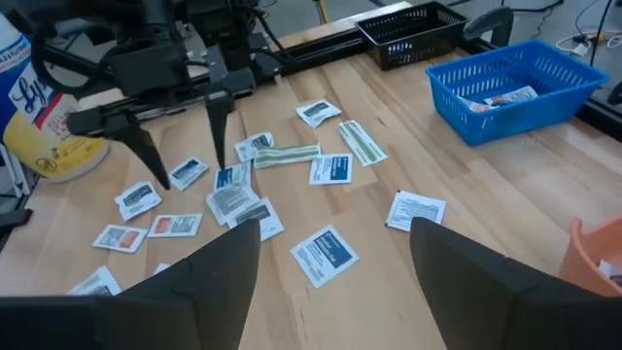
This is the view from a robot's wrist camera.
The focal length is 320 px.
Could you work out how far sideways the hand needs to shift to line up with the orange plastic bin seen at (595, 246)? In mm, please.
I'd say 205 mm right.
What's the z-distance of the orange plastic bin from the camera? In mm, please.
It's 234 mm away.
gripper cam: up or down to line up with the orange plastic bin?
In the picture, down.
